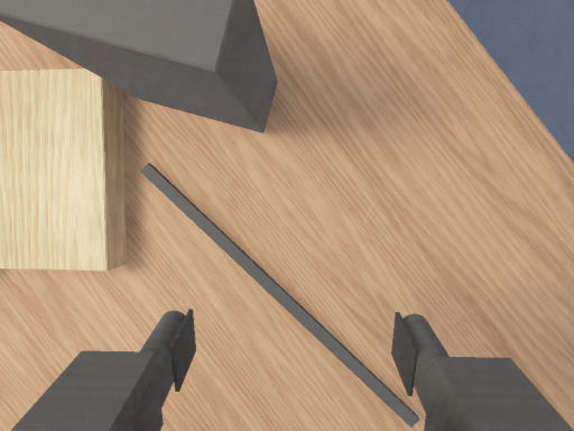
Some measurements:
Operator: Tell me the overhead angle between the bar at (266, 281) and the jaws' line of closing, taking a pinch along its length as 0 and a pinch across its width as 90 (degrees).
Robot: 43 deg.
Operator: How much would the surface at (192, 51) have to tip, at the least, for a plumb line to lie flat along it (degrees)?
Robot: 90 deg.
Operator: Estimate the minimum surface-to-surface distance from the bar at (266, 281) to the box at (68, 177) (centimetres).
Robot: 1.4cm.
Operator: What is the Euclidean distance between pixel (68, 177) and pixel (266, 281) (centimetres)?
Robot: 15.0cm.
